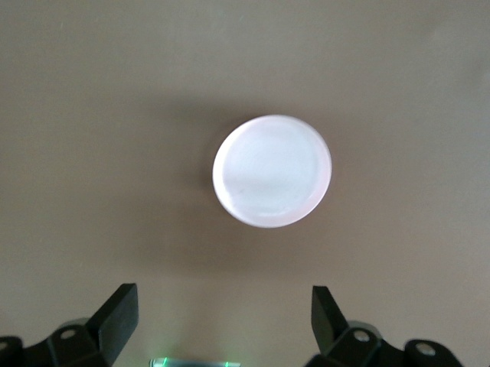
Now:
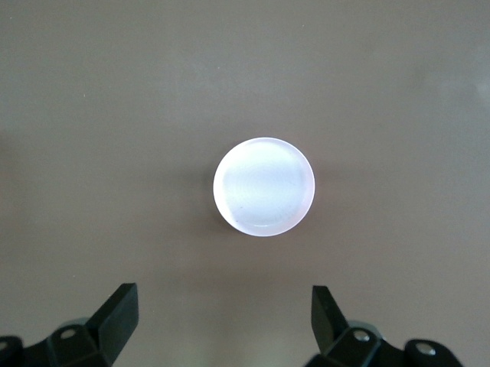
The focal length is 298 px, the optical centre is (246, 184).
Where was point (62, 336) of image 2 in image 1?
on the gripper
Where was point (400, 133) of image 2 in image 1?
[436, 133]
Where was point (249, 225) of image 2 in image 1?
[249, 212]
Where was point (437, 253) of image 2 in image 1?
[438, 263]
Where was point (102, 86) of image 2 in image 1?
[87, 18]
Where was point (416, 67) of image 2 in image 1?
[477, 58]
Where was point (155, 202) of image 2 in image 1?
[143, 172]
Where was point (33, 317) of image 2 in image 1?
out of view
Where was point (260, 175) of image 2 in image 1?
[270, 158]
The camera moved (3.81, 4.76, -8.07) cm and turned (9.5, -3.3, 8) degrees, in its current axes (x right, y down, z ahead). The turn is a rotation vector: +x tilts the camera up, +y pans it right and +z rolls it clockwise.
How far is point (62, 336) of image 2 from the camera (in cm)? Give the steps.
In image 1: it moves with the camera, so can't triangulate
Depth ≈ 10.4 cm
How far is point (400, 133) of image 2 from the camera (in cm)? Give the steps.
In image 1: (436, 133)
Lens distortion: small
With the camera's turn undone = (436, 133) rotated by (-9.5, 3.3, -8) degrees = (451, 154)
Disparity in x = 451 - 400 = 51 px
Pixels from centre = 451 - 246 = 205 px
Depth = (focal length * move right - pixels from centre * move ahead) / disparity = (298 * 3.81 - 205 * (-8.07)) / 51 = (1135.38 - (-1654.35)) / 51 = 2789.73 / 51 = 54.7 cm
